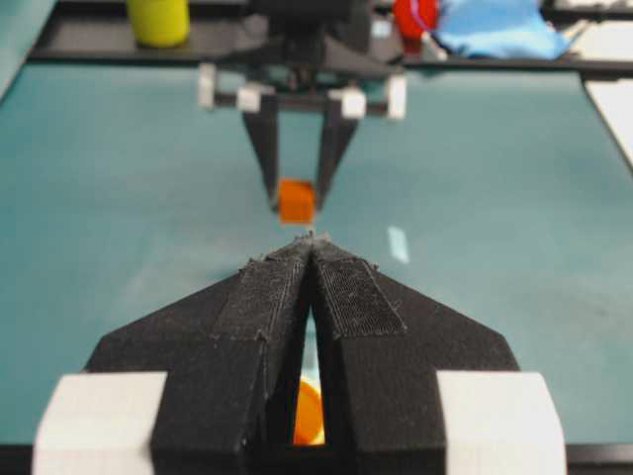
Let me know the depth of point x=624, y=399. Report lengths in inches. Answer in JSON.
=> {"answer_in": 16.6}
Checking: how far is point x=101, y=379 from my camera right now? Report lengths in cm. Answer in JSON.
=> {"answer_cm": 6.1}
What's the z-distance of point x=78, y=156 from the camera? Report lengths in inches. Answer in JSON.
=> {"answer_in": 24.1}
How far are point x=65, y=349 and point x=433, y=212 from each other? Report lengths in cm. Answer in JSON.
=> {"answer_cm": 32.5}
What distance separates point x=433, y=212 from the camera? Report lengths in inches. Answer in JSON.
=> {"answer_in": 22.2}
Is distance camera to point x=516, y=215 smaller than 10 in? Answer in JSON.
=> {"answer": false}
